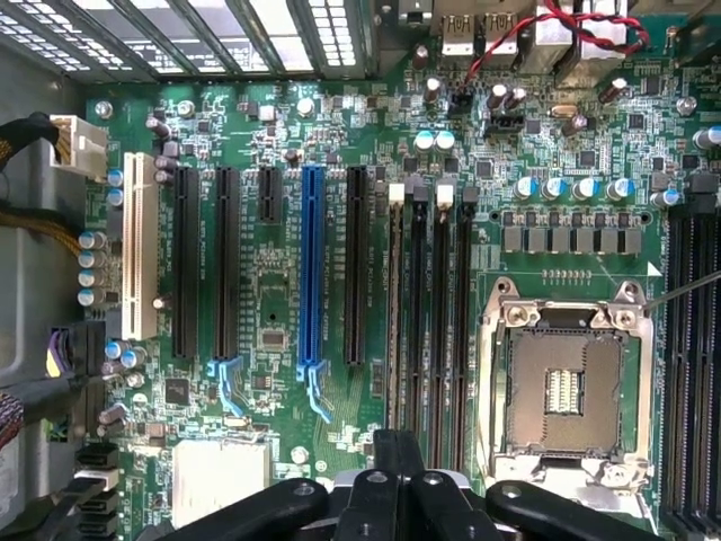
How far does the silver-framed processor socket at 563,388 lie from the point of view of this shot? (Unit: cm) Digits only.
20.1
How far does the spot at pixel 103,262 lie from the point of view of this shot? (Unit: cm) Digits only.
21.5
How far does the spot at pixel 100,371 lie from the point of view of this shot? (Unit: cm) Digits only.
21.1
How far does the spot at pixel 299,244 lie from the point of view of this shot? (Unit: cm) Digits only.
21.1
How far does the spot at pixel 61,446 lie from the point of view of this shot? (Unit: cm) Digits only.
21.1
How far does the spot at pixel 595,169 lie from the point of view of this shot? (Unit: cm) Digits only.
19.9
